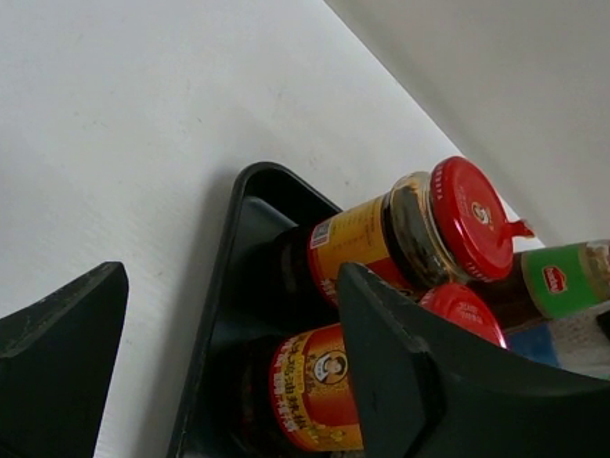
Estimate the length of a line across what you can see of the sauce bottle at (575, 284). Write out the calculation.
True size ≈ 3.6 cm
Edges: (564, 247), (583, 311)
Apparent size = √((583 - 564)² + (311 - 247)²) = 67 px
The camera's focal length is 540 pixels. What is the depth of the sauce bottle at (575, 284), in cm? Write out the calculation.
Depth = focal length · true size / apparent size = 540 · 3.6 / 67 = 29.0 cm
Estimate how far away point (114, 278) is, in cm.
13.9
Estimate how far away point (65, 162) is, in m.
0.28
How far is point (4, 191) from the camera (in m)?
0.25
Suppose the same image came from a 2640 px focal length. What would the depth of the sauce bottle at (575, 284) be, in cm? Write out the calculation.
Depth = focal length · true size / apparent size = 2640 · 3.6 / 67 = 141.9 cm
